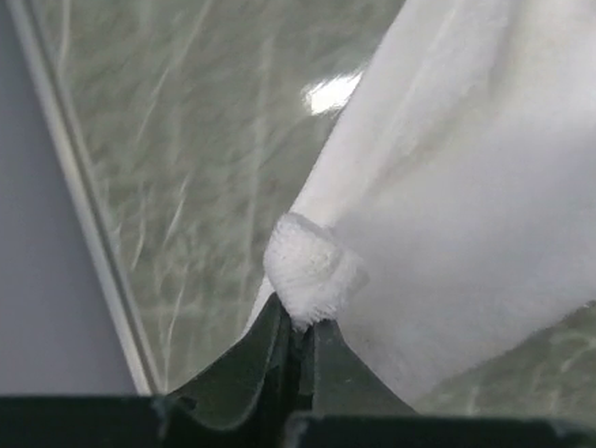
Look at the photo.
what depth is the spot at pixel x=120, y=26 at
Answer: 0.312 meters
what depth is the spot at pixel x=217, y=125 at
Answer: 0.305 meters
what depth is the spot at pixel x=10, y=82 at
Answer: 0.352 meters
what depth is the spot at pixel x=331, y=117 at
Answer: 0.285 meters
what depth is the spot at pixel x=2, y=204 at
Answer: 0.328 meters
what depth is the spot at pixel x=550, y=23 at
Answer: 0.216 meters
